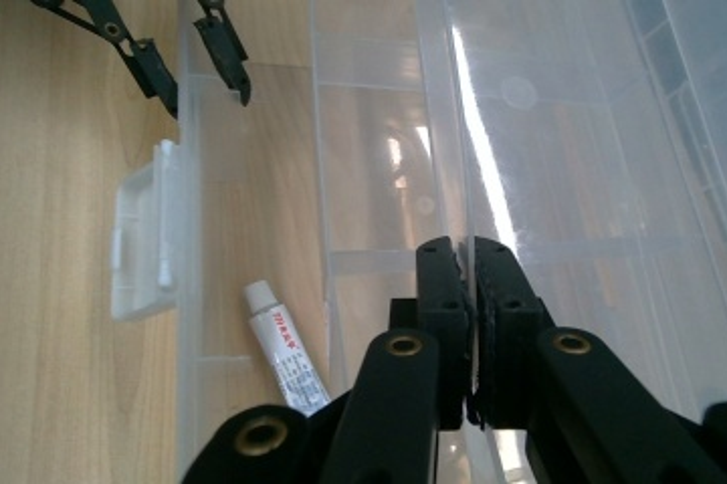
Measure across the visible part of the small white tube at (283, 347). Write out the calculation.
True size: about 2.0 cm
Edge pixels: (265, 356), (299, 340)
Apparent size = sqrt((299 - 265)^2 + (356 - 340)^2) = 38 px
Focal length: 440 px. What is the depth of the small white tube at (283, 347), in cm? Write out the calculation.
Depth = focal length * true size / apparent size = 440 * 2.0 / 38 = 23.2 cm
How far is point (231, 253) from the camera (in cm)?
26.6
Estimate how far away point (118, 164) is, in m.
0.26
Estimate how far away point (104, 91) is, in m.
0.27
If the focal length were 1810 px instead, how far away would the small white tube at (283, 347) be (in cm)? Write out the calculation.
Depth = focal length * true size / apparent size = 1810 * 2.0 / 38 = 95.3 cm
